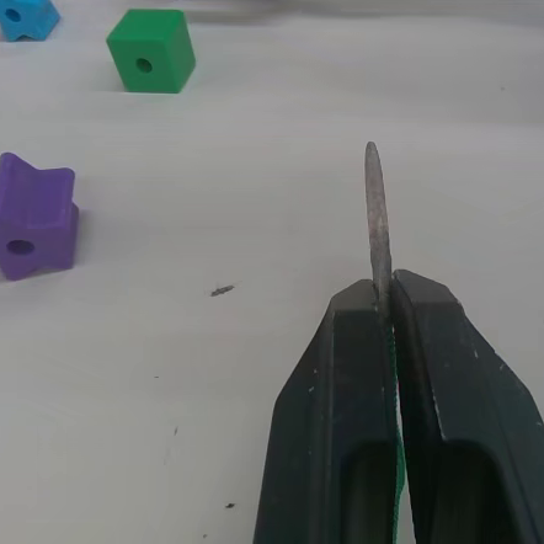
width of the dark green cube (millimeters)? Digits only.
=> 38
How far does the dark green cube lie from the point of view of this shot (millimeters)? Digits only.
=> 219
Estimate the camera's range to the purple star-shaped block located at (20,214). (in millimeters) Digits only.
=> 153
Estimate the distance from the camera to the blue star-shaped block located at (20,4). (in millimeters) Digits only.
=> 259
